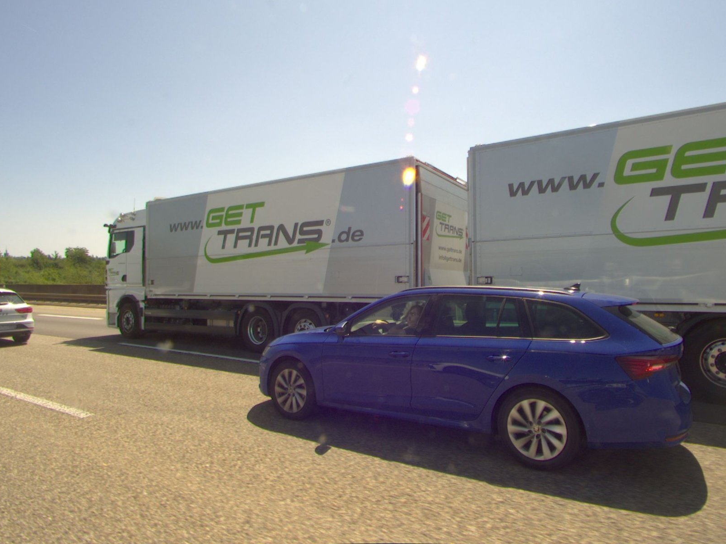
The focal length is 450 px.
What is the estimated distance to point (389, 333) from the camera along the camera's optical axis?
4.43 m

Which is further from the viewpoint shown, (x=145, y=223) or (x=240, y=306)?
(x=145, y=223)

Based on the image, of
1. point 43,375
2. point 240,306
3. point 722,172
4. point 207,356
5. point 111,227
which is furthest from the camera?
point 111,227

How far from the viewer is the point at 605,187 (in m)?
5.94

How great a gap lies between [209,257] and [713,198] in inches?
386

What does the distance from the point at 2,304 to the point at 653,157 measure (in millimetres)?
14034

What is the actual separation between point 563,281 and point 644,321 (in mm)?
2914

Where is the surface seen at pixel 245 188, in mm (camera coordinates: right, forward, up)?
(-2624, 10176, 1796)

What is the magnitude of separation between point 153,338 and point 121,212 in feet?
11.7

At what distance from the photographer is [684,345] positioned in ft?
10.9

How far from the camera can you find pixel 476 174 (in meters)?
7.05

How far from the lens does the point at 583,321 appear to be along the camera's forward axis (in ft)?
11.4

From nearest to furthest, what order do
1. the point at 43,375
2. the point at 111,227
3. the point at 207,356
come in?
the point at 43,375 < the point at 207,356 < the point at 111,227

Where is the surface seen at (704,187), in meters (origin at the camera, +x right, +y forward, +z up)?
(4.27, 5.35, 1.02)

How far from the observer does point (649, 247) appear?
18.8 ft

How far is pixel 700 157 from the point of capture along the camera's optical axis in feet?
17.7

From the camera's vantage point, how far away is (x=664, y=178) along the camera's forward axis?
5.60 m

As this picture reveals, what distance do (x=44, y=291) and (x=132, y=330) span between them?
1237 inches

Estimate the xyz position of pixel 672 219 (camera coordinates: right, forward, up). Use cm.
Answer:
(398, 552, 65)

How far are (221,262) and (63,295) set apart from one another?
28858mm

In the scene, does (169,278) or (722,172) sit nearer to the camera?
(722,172)

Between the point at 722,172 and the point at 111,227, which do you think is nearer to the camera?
the point at 722,172

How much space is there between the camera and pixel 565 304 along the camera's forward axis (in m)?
3.67
